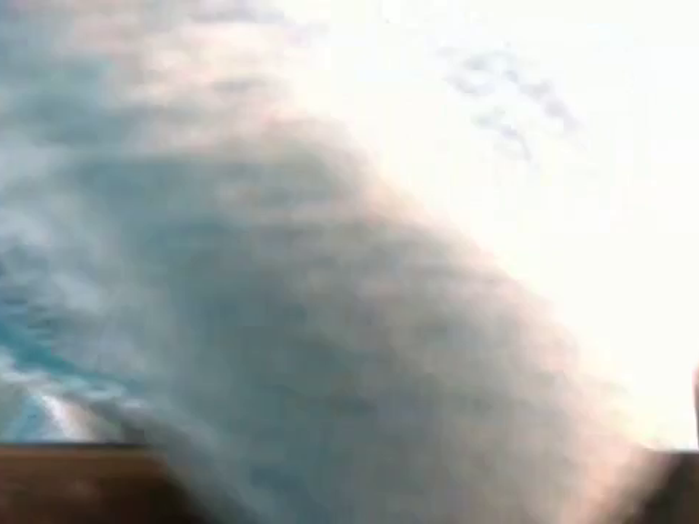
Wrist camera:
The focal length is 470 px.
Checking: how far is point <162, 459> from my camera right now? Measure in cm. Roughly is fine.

It's roughly 3 centimeters from the lens.

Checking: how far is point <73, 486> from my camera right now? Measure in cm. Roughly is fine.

It's roughly 3 centimeters from the lens.

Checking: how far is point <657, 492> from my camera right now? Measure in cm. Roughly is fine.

It's roughly 4 centimeters from the lens.

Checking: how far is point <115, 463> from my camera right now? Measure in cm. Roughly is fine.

It's roughly 3 centimeters from the lens.

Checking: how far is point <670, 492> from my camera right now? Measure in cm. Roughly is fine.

It's roughly 4 centimeters from the lens.

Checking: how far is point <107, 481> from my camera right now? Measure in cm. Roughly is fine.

It's roughly 3 centimeters from the lens.

